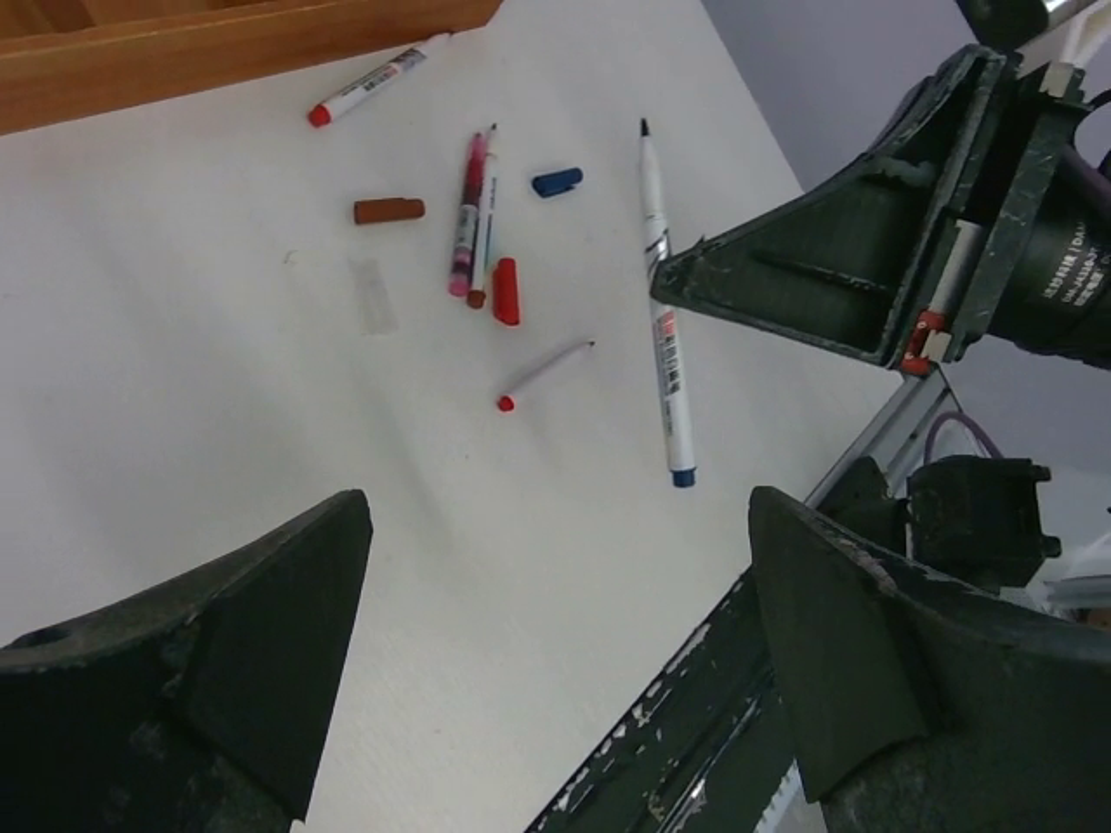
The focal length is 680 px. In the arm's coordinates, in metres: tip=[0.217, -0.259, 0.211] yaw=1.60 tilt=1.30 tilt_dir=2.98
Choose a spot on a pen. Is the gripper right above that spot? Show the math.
Pen: at (391, 70)
Where the gripper would land: (311, 590)
Error right in the image ≈ 0.004 m
Error up in the image ≈ 0.298 m
Image right, in the arm's axes = (cos(yaw), sin(yaw)) = (cos(1.60), sin(1.60)) = (-0.029, 1.000)
Image up, in the arm's axes = (-sin(yaw), cos(yaw)) = (-1.000, -0.029)
Move = error right * image right + error up * image up = 0.004 * (-0.029, 1.000) + 0.298 * (-1.000, -0.029) = (-0.298, -0.005) m
Target = tip + move = (0.217, -0.259) + (-0.298, -0.005) = (-0.081, -0.264) m
Length of the move = sqrt((-0.298)^2 + (-0.005)^2) = 0.298 m
Lined up (within 0.02 m)? 0.298 >= 0.02, so no
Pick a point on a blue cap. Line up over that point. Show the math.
Blue cap: at (558, 183)
Where the gripper would land: (311, 590)
Error right in the image ≈ 0.123 m
Error up in the image ≈ 0.271 m
Image right, in the arm's axes = (cos(yaw), sin(yaw)) = (cos(1.60), sin(1.60)) = (-0.029, 1.000)
Image up, in the arm's axes = (-sin(yaw), cos(yaw)) = (-1.000, -0.029)
Move = error right * image right + error up * image up = 0.123 * (-0.029, 1.000) + 0.271 * (-1.000, -0.029) = (-0.275, 0.115) m
Target = tip + move = (0.217, -0.259) + (-0.275, 0.115) = (-0.058, -0.144) m
Length of the move = sqrt((-0.275)^2 + 0.115^2) = 0.298 m
Already lined up (within 0.02 m)? 0.298 >= 0.02, so no
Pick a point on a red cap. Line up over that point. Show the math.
Red cap: at (507, 308)
Where the gripper would land: (311, 590)
Error right in the image ≈ 0.090 m
Error up in the image ≈ 0.166 m
Image right, in the arm's axes = (cos(yaw), sin(yaw)) = (cos(1.60), sin(1.60)) = (-0.029, 1.000)
Image up, in the arm's axes = (-sin(yaw), cos(yaw)) = (-1.000, -0.029)
Move = error right * image right + error up * image up = 0.090 * (-0.029, 1.000) + 0.166 * (-1.000, -0.029) = (-0.169, 0.085) m
Target = tip + move = (0.217, -0.259) + (-0.169, 0.085) = (0.048, -0.174) m
Length of the move = sqrt((-0.169)^2 + 0.085^2) = 0.189 m
Already lined up (within 0.02 m)? 0.189 >= 0.02, so no
